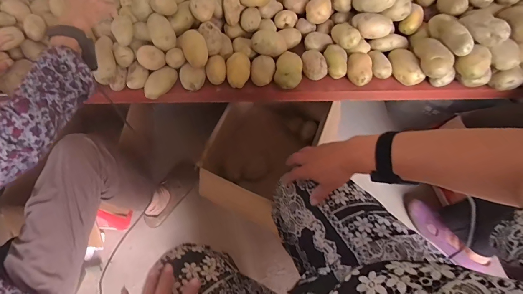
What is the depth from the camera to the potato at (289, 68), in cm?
72.8
